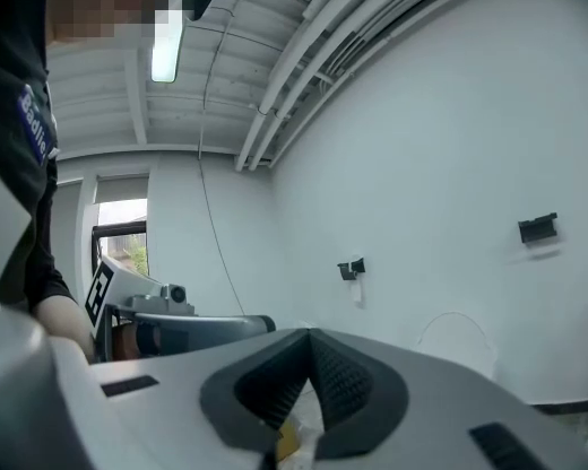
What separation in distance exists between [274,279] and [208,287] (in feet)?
2.454

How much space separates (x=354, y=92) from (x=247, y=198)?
1.646m

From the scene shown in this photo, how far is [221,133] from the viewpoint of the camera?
6.290 ft

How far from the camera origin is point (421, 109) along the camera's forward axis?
0.727 meters

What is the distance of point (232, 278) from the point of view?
1803mm

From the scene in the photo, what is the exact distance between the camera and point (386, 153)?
0.971 meters

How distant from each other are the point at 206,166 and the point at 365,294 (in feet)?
7.476

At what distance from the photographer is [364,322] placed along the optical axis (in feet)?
3.889

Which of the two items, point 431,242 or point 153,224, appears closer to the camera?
point 431,242

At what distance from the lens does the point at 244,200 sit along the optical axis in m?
2.126

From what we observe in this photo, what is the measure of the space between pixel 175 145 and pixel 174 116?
321mm

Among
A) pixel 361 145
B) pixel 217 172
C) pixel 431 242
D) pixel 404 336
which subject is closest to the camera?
pixel 431 242

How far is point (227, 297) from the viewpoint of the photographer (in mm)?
1724

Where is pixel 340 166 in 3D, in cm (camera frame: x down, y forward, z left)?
(-56.1, 131.1, -37.6)

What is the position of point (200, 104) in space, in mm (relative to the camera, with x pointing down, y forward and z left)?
(-1390, 1462, 1003)

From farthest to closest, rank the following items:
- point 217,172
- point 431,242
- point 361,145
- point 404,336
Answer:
point 217,172 → point 361,145 → point 404,336 → point 431,242

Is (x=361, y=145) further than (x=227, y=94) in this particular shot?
No

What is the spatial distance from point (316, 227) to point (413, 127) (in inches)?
44.46

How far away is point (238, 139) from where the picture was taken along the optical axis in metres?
2.042

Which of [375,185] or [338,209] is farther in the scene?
[338,209]

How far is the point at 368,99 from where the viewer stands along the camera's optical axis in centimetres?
102.0

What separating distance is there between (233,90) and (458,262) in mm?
2325

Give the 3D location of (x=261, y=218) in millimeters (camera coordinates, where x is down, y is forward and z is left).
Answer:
(-210, 2161, 411)
